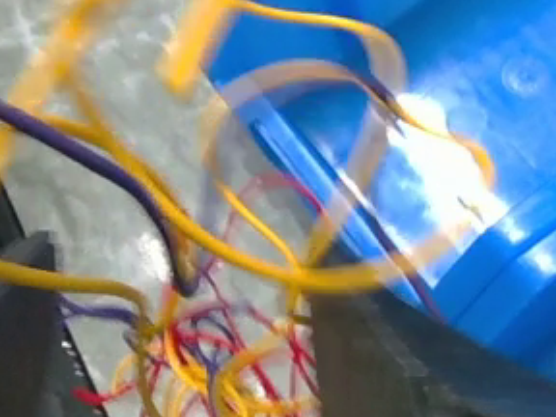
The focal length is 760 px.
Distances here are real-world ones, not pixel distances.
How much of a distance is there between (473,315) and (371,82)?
154mm

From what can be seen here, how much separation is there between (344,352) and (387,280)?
0.182 metres

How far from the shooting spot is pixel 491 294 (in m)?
0.230

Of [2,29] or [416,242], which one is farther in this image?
[2,29]

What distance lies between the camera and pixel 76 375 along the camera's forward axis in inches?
14.15

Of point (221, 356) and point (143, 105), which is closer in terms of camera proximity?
point (221, 356)

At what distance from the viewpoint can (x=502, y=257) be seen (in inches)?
8.68

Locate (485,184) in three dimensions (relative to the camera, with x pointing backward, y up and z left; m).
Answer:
(-0.338, 0.011, -0.089)

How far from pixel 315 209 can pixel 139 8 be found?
0.157 meters

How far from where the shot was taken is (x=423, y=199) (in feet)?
1.123

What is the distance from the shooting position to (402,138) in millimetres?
353

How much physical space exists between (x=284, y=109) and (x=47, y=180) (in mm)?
133

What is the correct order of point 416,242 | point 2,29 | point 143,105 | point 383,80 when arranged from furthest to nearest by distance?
point 2,29 → point 143,105 → point 383,80 → point 416,242

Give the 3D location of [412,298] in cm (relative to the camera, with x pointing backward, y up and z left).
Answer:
(-27.1, -3.1, -4.6)

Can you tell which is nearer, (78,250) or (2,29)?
(78,250)

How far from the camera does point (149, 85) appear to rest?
1.301 ft

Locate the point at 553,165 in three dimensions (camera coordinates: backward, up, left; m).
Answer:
(-0.333, 0.019, -0.116)

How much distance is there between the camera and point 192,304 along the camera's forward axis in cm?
35.4

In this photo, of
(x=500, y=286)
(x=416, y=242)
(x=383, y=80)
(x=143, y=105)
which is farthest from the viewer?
(x=143, y=105)

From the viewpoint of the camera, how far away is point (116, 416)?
350mm

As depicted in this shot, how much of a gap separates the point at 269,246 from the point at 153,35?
13.8 centimetres

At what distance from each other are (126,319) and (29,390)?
0.805 feet

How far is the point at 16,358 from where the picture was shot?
0.364 ft
